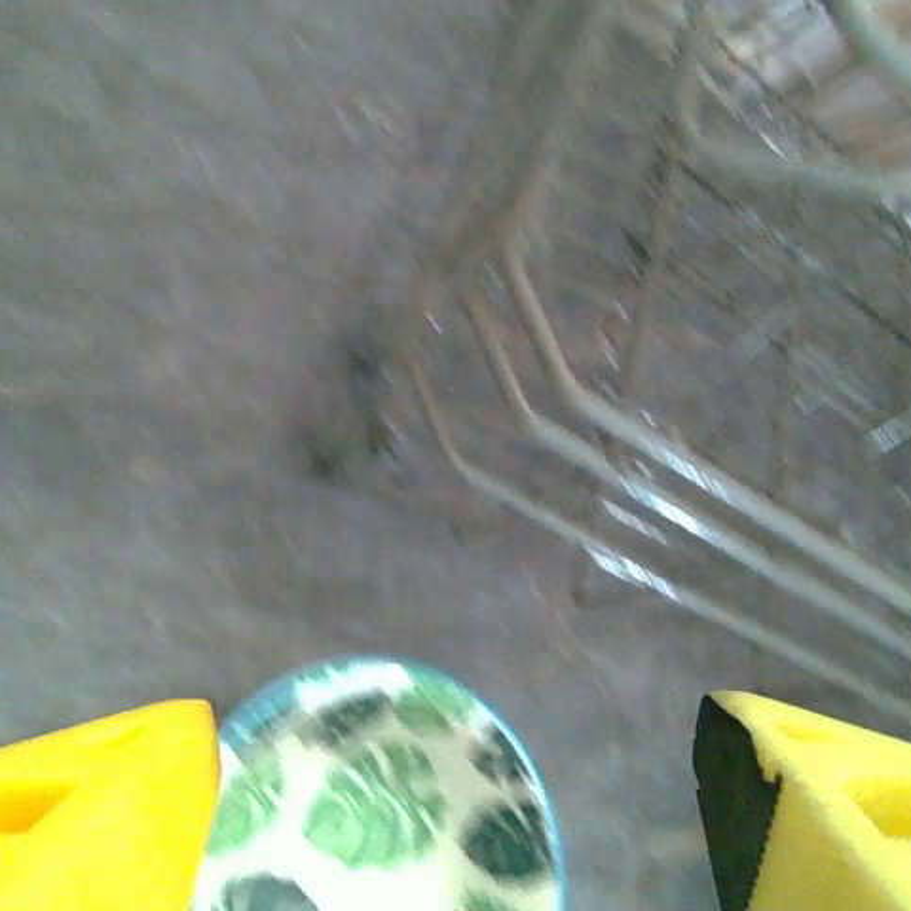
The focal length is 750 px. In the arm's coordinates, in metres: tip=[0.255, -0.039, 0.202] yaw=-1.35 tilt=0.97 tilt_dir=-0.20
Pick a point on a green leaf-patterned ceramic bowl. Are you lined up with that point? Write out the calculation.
Green leaf-patterned ceramic bowl: at (380, 792)
Going straight down, the gripper lands at: (162, 756)
Error right in the picture: about 0.068 m
Error up in the picture: about -0.011 m
Picture right, in the arm's axes = (cos(yaw), sin(yaw)) = (cos(-1.35), sin(-1.35)) = (0.219, -0.976)
Picture up, in the arm's axes = (-sin(yaw), cos(yaw)) = (0.976, 0.219)
Move = error right * picture right + error up * picture up = 0.068 * (0.219, -0.976) + (-0.011) * (0.976, 0.219) = (0.004, -0.069) m
Target = tip + move = (0.255, -0.039) + (0.004, -0.069) = (0.259, -0.108) m
Length of the move = sqrt(0.004^2 + (-0.069)^2) = 0.069 m
Lined up (within 0.02 m)? 0.069 >= 0.02, so no
